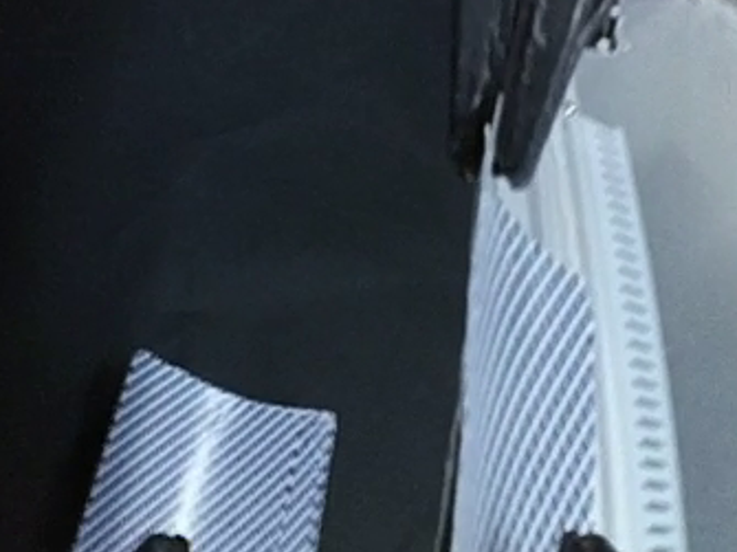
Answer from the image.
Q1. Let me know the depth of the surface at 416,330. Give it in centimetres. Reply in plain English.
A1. About 30.7 cm from the camera.

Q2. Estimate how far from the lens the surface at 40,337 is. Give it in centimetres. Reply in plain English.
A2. Approximately 22.8 cm.

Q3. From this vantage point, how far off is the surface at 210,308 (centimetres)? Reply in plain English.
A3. The camera is 26.5 cm from the surface at 210,308.

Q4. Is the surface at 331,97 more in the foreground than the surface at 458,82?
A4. Nope.

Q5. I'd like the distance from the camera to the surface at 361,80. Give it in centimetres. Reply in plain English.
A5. It's 35.8 cm away.

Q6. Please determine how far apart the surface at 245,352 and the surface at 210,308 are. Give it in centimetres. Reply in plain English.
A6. Roughly 2.0 cm in a straight line.

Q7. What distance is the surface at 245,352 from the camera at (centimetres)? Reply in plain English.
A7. Estimated at 26.5 cm.

